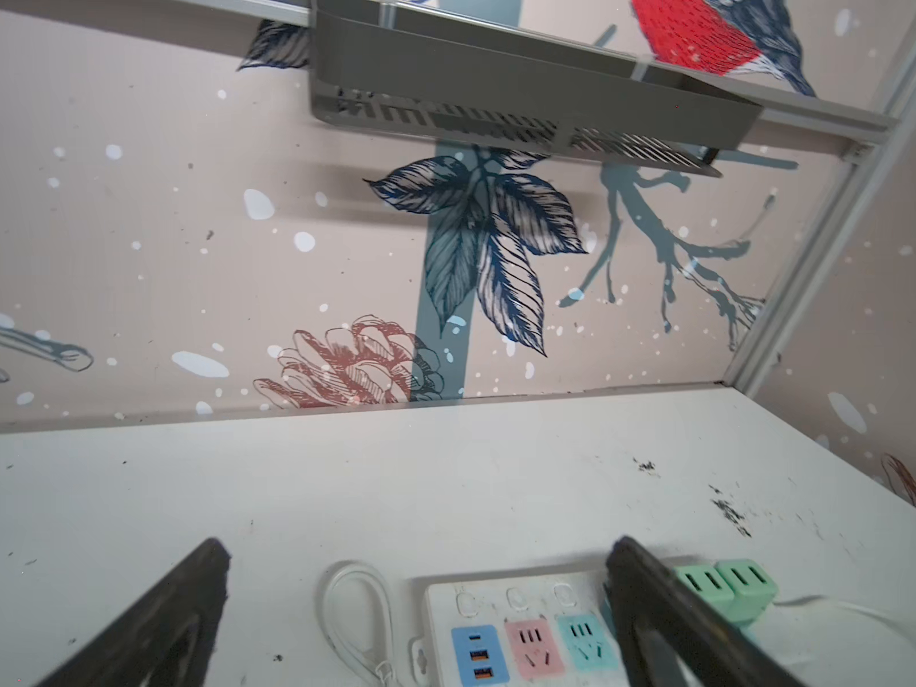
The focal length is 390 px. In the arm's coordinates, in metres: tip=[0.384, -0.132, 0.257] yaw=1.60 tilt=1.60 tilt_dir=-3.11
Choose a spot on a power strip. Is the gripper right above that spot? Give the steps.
Power strip: pixel (514, 631)
Going straight down, the gripper lands: below the image
Offset right in the image ≈ 0.100 m
Offset up in the image ≈ 0.109 m
Image right, in the arm's axes = (cos(yaw), sin(yaw)) = (cos(1.60), sin(1.60)) = (-0.029, 1.000)
Image up, in the arm's axes = (-sin(yaw), cos(yaw)) = (-1.000, -0.029)
Move = offset right × image right + offset up × image up = 0.100 × (-0.029, 1.000) + 0.109 × (-1.000, -0.029) = (-0.112, 0.097) m
New position = tip + move = (0.384, -0.132) + (-0.112, 0.097) = (0.272, -0.035) m
Length of the move = √((-0.112)² + 0.097²) = 0.148 m
Lined up (within 0.02 m)? 0.148 ≥ 0.02, so no
